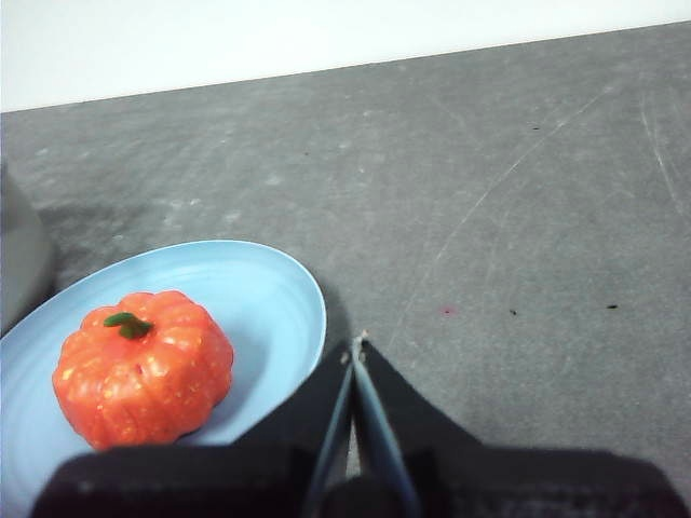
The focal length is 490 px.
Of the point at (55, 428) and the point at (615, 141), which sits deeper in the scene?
the point at (615, 141)
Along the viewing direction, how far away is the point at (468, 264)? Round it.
32 cm
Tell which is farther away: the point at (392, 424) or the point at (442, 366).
the point at (442, 366)
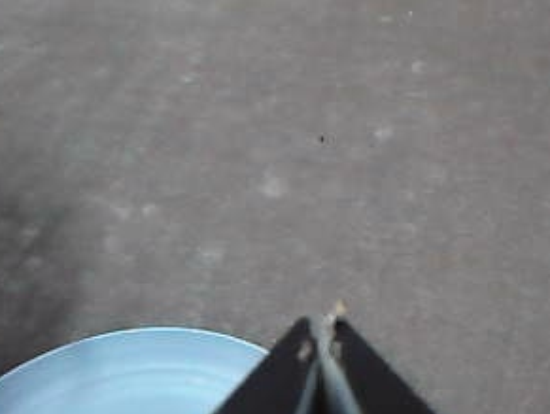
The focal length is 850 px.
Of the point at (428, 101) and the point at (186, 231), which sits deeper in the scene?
the point at (428, 101)
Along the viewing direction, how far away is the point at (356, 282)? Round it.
46 cm
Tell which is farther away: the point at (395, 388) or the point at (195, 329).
the point at (195, 329)
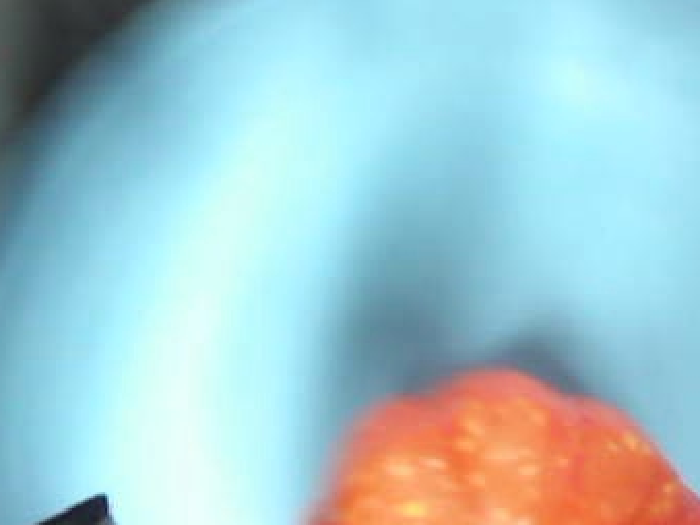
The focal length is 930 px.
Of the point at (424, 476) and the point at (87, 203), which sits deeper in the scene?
the point at (87, 203)
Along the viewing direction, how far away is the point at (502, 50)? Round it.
19 cm
